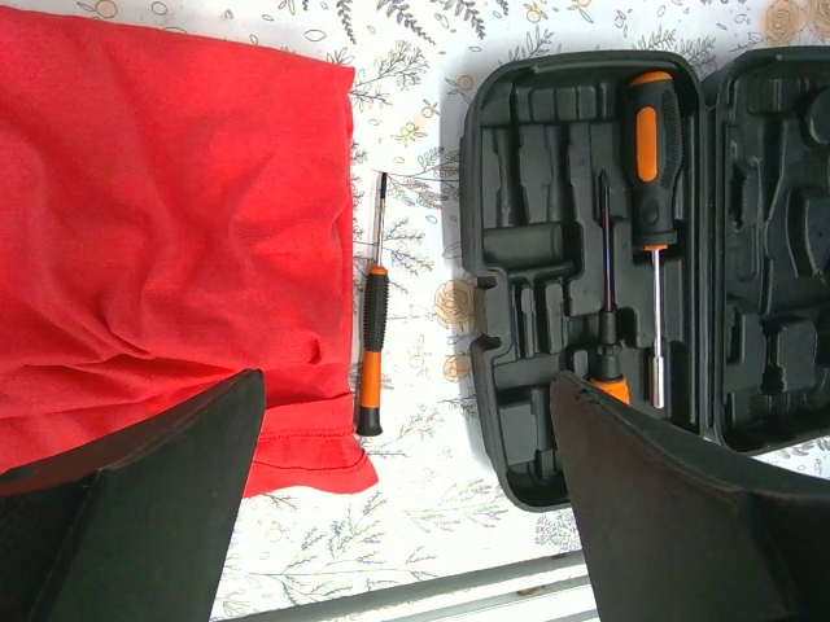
Is the strip of image to the left of the case near (546, 143) wider than the strip to its right?

yes

If this photo were printed mirror-reversed across a two-page spread, which page would the red cloth near (177, 188) be on, left or right?

right

After a vertical cut through the gripper's center, which piece, right or left, should I keep to hold on to the slim screwdriver near (606, 376)?

right

